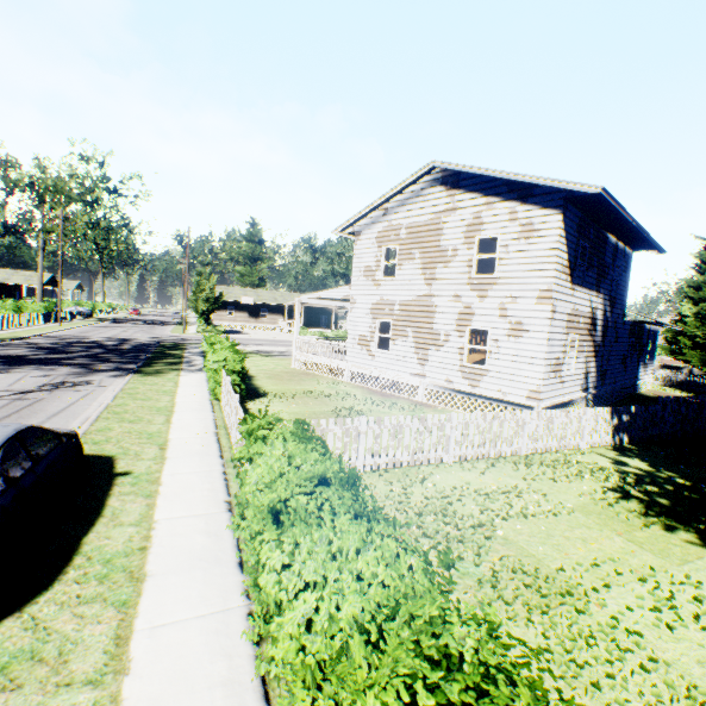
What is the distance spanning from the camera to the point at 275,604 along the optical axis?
3701 millimetres

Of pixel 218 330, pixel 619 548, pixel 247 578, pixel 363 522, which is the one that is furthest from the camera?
pixel 218 330

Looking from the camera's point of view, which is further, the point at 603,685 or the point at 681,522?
the point at 681,522

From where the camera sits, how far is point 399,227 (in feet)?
57.6

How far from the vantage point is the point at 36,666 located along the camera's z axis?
12.0 ft

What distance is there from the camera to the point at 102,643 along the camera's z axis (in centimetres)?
393

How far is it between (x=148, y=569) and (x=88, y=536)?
4.31 feet

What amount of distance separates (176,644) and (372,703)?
3.23 meters

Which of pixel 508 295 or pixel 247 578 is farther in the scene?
pixel 508 295

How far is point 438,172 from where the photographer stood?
15.9 meters

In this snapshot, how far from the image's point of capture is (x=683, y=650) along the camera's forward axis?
4360mm

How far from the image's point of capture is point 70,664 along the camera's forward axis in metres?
3.69

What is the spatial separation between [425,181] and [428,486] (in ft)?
43.7

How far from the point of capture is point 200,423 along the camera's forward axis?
36.9ft

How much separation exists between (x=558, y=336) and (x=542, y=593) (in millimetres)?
10509

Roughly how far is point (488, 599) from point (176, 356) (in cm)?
2366

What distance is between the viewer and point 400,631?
2.17m

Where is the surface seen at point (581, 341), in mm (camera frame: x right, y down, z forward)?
(9347, -513, 15294)

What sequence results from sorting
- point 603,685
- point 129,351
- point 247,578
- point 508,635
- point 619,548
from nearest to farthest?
point 508,635 → point 603,685 → point 247,578 → point 619,548 → point 129,351

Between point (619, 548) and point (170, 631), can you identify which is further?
point (619, 548)

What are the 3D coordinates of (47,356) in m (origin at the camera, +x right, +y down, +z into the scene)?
(-16.83, 0.15, 21.48)

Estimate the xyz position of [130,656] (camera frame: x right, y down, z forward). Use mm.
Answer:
(-2148, 2928, 3813)

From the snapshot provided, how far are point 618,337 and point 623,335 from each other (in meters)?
0.93
